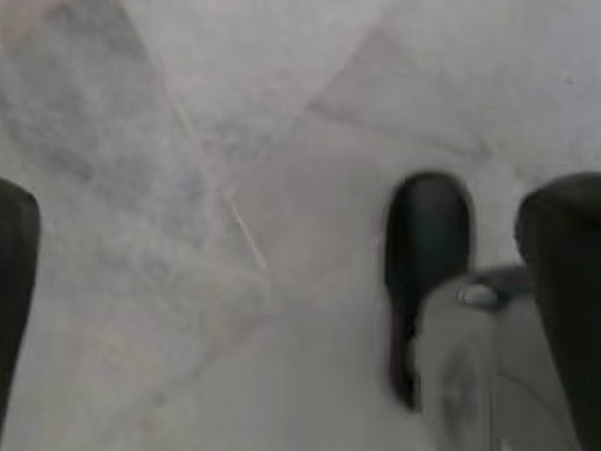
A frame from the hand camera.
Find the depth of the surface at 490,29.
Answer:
Roughly 0.623m from the viewpoint.
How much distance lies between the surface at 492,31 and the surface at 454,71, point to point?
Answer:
Somewhere around 0.044m.
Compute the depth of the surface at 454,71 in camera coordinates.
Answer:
The camera is 0.627m from the surface at 454,71.
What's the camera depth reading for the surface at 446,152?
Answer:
It's 0.637m away.
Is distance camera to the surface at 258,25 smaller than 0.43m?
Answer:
nope
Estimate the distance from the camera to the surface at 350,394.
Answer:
Depth: 0.665m.
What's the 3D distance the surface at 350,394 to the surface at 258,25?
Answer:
About 0.314m.
